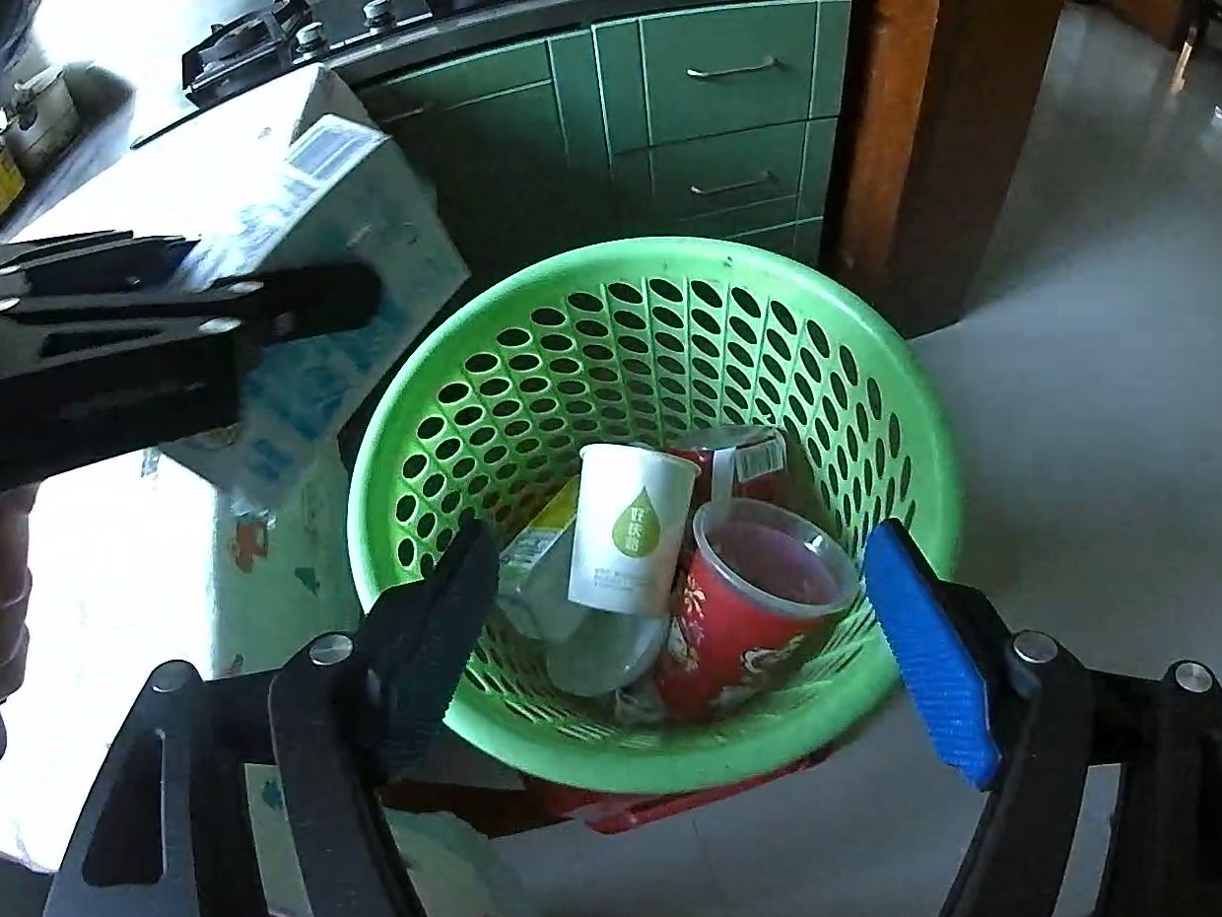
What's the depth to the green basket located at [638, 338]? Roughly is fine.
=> 15 inches
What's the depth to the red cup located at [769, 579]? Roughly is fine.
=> 12 inches
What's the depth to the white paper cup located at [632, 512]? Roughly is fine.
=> 12 inches
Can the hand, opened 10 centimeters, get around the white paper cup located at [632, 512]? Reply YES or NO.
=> YES
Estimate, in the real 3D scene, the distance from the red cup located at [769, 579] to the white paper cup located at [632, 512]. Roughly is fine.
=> 3 inches
